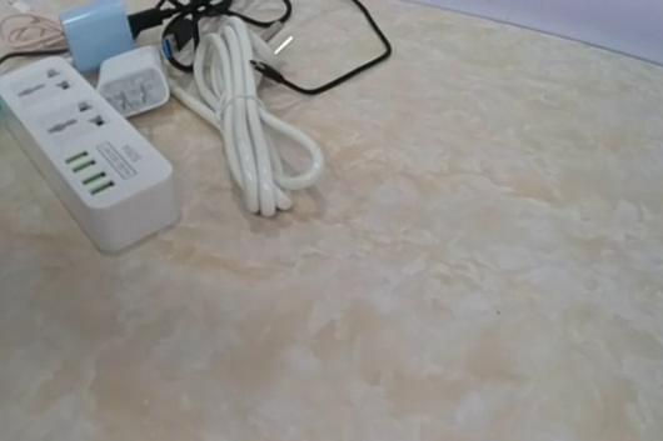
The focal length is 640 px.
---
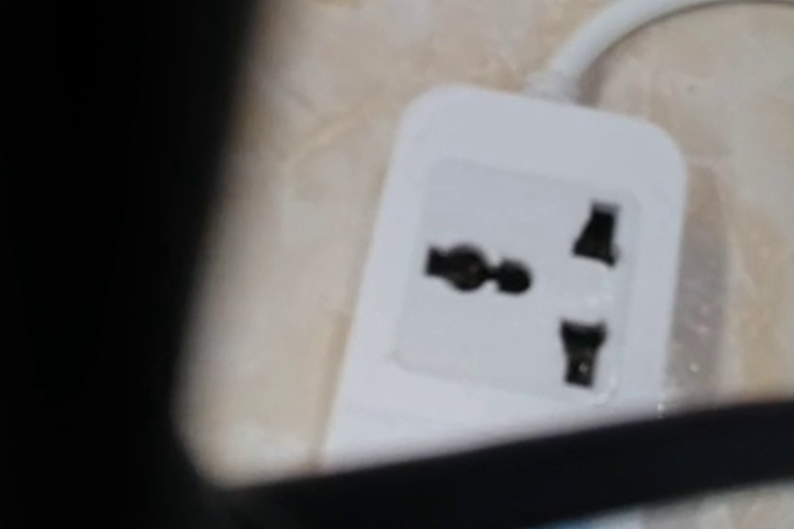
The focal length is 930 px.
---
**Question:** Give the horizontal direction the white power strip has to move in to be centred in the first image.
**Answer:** right

